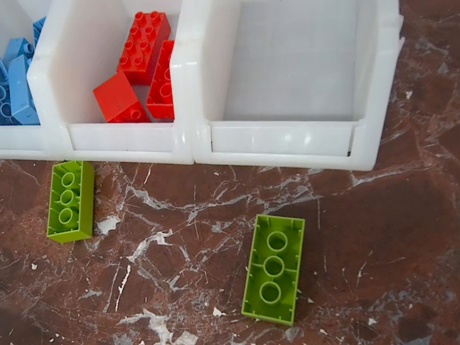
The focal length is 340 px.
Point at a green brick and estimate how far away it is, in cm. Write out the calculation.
Location: (280, 231)
Opposite edges: (267, 320), (279, 217)
Span in pixels = sqrt((279 - 267)**2 + (320 - 217)**2) = 104 px
True span ~ 6.5 cm
Distance = focal length * true span / span in pixels = 340 * 6.5 / 104 = 21.2 cm
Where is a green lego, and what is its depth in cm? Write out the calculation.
Location: (73, 175)
Opposite edges: (50, 201), (93, 202)
Span in pixels = sqrt((93 - 50)**2 + (202 - 201)**2) = 43 px
True span ~ 3.9 cm
Distance = focal length * true span / span in pixels = 340 * 3.9 / 43 = 30.8 cm
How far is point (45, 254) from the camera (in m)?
0.304
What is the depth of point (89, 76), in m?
0.302
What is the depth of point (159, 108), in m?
0.285
